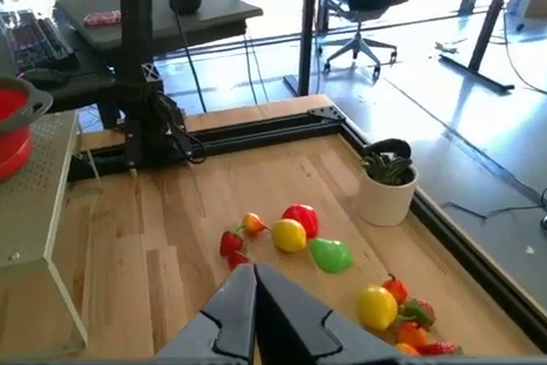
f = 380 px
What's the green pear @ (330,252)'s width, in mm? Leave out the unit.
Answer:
50
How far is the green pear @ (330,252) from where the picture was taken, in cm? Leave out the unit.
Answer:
50.5
